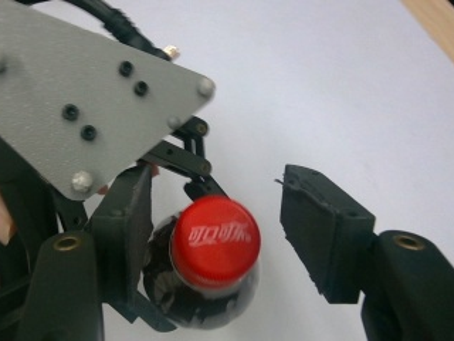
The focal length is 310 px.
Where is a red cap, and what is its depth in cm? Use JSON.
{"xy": [216, 240], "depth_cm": 9.1}
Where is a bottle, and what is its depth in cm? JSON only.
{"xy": [202, 269], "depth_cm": 8.8}
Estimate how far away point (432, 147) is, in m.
0.331
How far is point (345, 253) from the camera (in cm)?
9.4
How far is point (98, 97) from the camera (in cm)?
7.4
